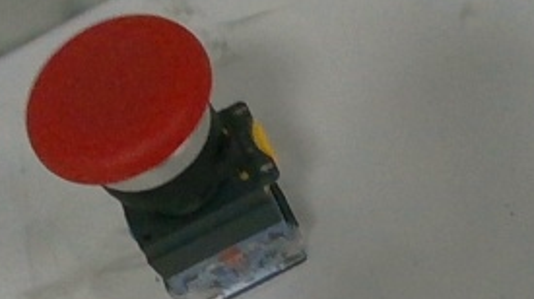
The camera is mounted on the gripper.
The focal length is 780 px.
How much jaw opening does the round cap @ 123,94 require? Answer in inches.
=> Roughly 1.5 in
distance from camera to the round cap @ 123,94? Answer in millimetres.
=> Roughly 149 mm
